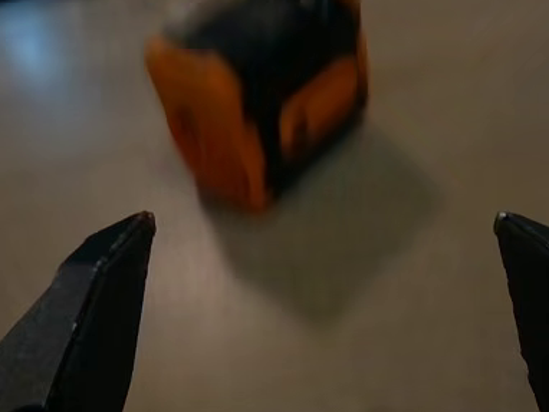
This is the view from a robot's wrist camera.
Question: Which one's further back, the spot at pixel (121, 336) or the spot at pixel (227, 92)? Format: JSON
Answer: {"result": "spot at pixel (227, 92)"}

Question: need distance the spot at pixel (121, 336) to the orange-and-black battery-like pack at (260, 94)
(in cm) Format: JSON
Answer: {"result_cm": 14.2}

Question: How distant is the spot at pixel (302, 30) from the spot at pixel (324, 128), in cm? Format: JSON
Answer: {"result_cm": 4.6}

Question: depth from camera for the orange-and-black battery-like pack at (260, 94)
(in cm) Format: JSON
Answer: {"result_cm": 21.4}

